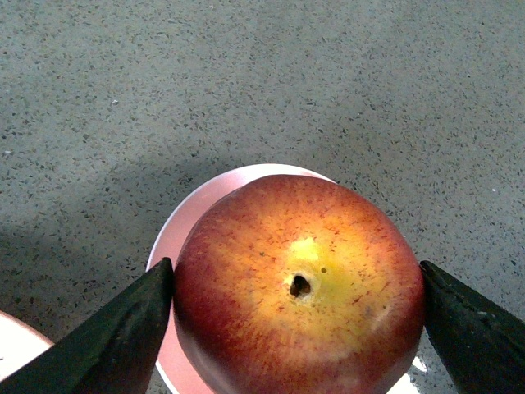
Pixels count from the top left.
Move the end effector until it points at the plate near (22, 344) — how far in each direction, sideways and vertical? Answer in m. Answer: 0.100 meters to the left, 0.040 meters down.
